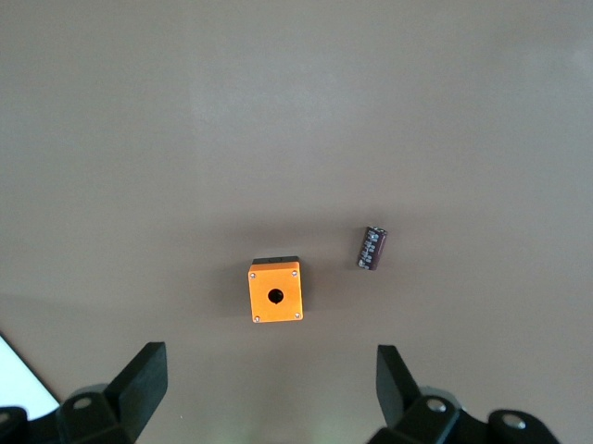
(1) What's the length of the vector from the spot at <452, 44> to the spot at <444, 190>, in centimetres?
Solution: 20 cm.
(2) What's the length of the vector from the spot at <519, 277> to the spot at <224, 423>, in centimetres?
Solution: 55 cm.
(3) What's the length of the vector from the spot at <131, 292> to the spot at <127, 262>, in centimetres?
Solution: 5 cm.
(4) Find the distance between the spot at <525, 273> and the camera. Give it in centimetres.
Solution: 57 cm.
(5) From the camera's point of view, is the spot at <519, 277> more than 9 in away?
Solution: Yes.
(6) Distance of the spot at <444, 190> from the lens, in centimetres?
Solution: 54 cm.
